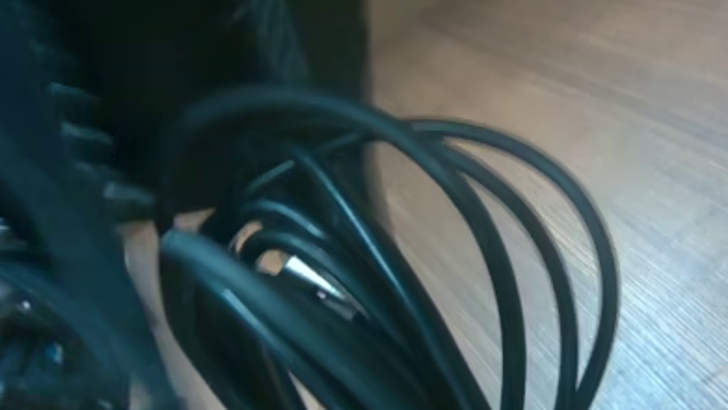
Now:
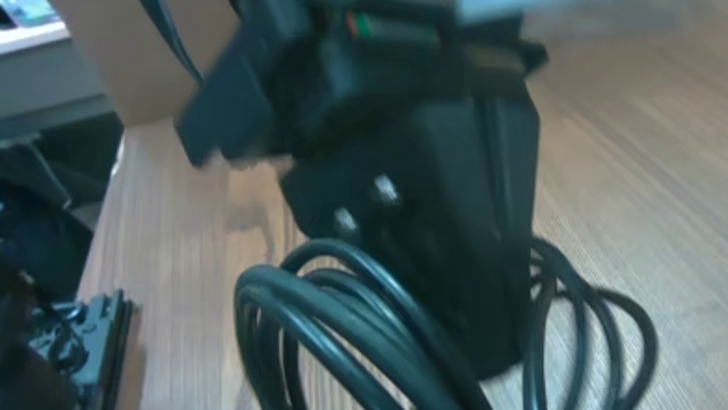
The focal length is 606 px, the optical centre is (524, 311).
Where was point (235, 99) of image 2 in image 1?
moved
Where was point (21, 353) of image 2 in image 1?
out of view
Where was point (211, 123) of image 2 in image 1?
moved
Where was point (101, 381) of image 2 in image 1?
out of view
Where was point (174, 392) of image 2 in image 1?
out of view
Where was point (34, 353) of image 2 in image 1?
out of view
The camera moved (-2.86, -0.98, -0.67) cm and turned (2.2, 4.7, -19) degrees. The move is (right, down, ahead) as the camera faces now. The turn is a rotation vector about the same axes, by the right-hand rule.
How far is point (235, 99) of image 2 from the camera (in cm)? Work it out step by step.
In image 1: it moved, so can't triangulate
Depth by eye ≈ 14.9 cm
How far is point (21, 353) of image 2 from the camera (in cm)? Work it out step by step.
In image 1: out of view, so can't triangulate
Depth by eye ≈ 37.5 cm
